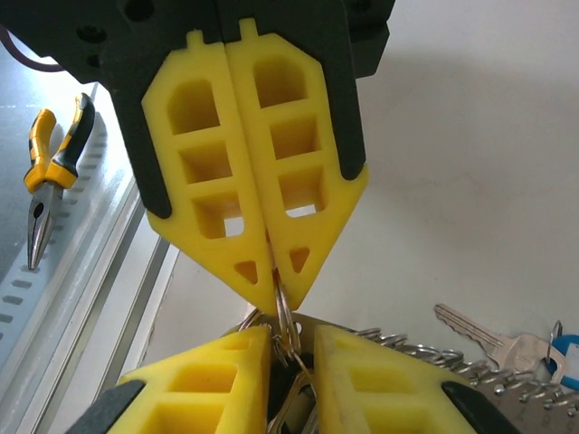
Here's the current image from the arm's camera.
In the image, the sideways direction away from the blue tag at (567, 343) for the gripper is left.
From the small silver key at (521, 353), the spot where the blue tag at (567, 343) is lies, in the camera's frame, 1.8 cm to the right, 0.5 cm up and 0.3 cm back.
